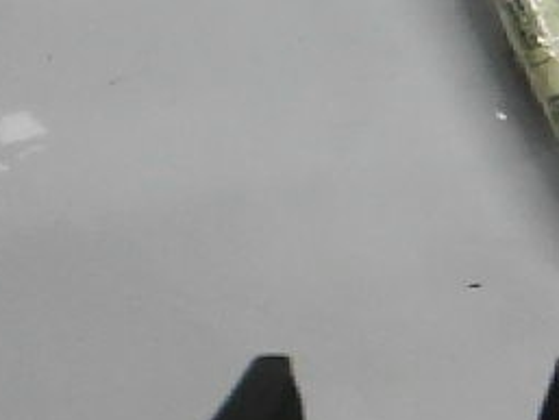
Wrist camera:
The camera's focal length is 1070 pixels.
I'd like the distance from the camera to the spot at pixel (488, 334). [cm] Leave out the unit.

29

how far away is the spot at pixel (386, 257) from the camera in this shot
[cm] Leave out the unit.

29

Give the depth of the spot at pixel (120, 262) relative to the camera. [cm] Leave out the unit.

30

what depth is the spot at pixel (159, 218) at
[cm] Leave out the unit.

30

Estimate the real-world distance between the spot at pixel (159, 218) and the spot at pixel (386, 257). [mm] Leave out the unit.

62

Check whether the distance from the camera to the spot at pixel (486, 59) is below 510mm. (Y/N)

Y.

